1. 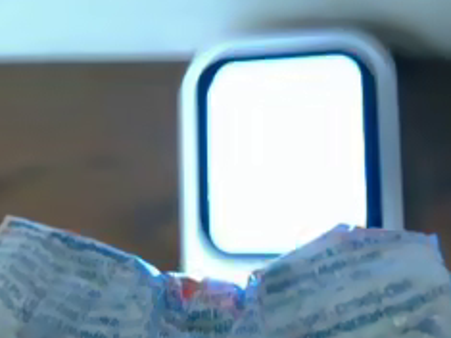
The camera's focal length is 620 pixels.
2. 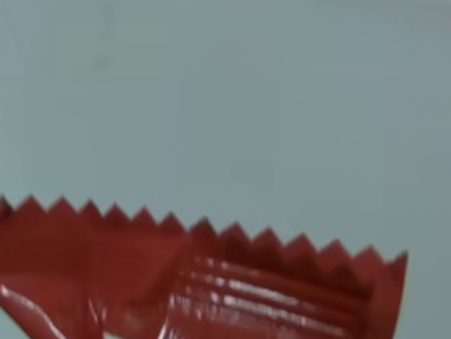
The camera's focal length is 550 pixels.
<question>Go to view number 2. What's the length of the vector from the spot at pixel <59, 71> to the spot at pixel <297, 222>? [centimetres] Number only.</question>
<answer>14.4</answer>
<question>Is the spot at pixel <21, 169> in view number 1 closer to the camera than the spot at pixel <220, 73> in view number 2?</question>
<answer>no</answer>
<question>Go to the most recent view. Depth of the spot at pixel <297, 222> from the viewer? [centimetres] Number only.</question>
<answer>27.0</answer>
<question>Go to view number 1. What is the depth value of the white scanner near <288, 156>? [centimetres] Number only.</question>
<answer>24.8</answer>
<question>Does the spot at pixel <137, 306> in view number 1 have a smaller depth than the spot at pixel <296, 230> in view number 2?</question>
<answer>yes</answer>
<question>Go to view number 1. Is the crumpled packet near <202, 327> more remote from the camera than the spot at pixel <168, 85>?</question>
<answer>no</answer>
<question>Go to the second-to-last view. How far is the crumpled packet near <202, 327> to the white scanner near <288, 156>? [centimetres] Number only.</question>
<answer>17.6</answer>
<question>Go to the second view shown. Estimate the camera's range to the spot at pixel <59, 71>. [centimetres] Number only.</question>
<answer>27.8</answer>
